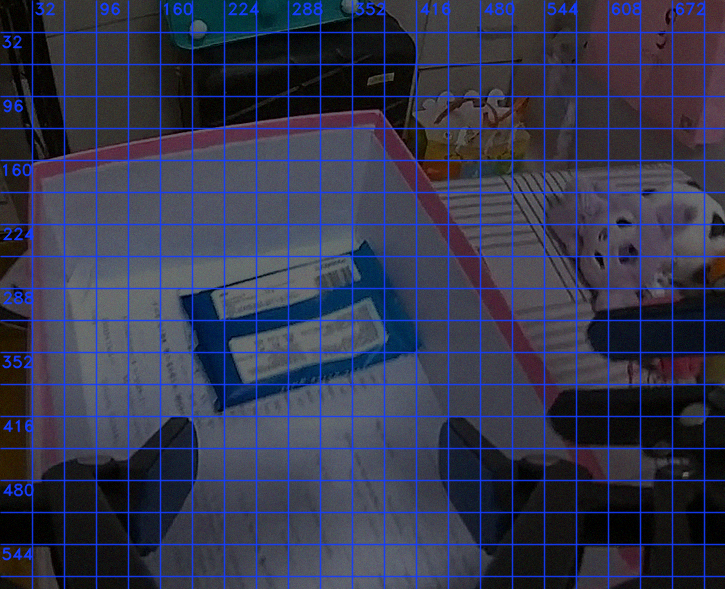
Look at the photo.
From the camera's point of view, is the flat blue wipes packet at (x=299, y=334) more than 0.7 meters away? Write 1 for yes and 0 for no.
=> 0
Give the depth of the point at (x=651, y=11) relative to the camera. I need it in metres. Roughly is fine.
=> About 0.93 meters
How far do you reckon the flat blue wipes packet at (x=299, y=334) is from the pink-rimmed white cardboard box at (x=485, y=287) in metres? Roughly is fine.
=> About 0.13 meters
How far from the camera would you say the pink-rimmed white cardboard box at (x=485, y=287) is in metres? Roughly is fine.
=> About 0.30 meters
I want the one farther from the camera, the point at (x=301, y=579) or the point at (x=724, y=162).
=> The point at (x=724, y=162)
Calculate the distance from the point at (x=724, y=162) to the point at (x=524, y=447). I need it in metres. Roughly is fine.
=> About 0.90 meters
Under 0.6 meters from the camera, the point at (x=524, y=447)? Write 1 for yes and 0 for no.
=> 1
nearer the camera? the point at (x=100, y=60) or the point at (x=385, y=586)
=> The point at (x=385, y=586)
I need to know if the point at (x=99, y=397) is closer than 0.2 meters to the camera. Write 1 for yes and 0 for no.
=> 0
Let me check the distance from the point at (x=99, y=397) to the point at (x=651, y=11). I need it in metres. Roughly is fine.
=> About 1.04 meters
